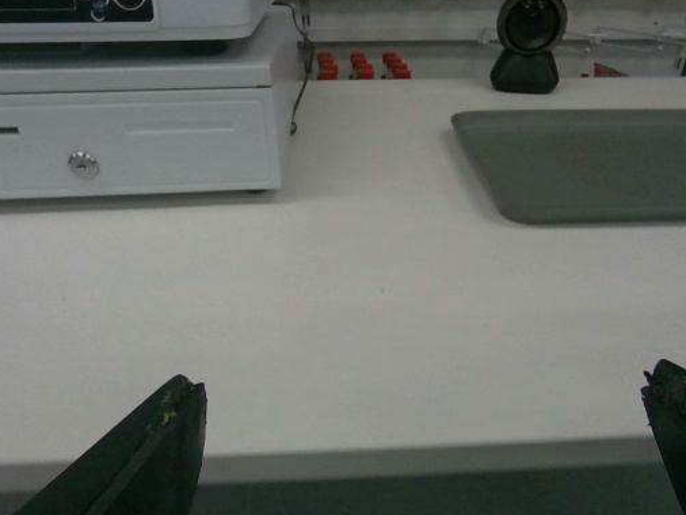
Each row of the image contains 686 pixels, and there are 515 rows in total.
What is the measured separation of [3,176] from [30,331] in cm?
17.7

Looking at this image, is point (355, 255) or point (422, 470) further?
point (355, 255)

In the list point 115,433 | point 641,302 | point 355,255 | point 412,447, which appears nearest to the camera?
point 115,433

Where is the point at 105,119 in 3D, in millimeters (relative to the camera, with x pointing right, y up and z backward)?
(-177, 103, -417)

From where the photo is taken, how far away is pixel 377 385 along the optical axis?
0.891 feet

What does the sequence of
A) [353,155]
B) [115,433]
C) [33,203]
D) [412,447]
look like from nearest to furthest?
1. [115,433]
2. [412,447]
3. [33,203]
4. [353,155]

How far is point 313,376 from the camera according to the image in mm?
279

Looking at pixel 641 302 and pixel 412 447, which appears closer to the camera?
pixel 412 447

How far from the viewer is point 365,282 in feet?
1.162

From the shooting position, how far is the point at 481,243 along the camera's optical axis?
393 millimetres

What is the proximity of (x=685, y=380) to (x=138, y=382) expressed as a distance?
0.837 feet

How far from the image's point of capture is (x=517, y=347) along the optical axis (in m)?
0.293

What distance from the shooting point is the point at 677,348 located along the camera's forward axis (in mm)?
288

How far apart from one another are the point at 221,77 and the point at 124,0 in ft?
0.262

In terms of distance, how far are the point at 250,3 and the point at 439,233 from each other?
8.72 inches

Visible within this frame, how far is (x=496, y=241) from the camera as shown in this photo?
0.395 meters

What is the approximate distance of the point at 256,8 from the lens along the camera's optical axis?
0.443m

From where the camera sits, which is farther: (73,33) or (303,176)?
(303,176)

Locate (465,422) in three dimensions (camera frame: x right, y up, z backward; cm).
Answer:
(5.6, -7.6, -24.8)

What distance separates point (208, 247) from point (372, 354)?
0.548 feet

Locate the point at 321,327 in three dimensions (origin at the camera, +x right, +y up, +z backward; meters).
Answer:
(-0.012, -0.040, -0.315)

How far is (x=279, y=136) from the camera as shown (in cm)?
45.6

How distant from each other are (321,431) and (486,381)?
0.283 feet
